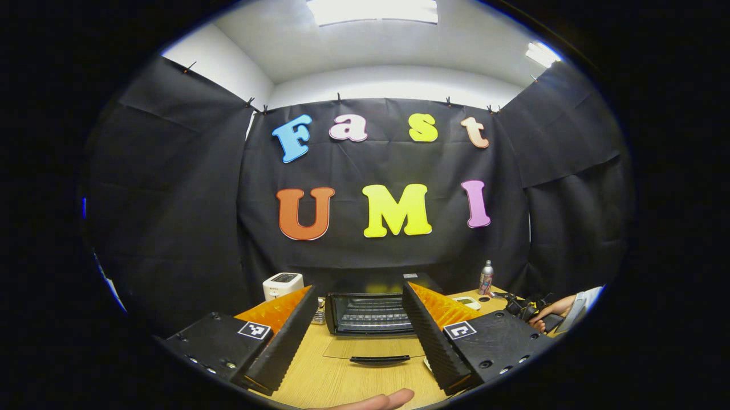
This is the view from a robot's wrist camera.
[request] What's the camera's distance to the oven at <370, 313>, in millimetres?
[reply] Around 515 mm.
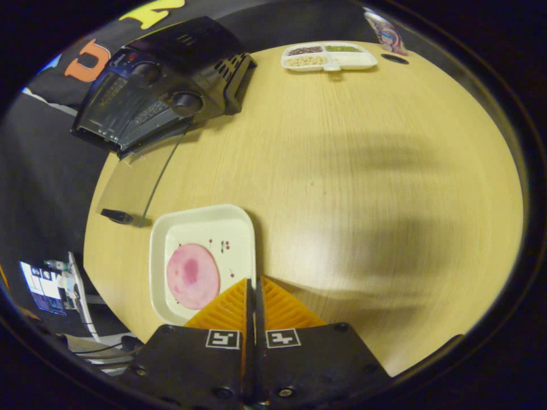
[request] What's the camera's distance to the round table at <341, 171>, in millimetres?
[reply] Around 155 mm.
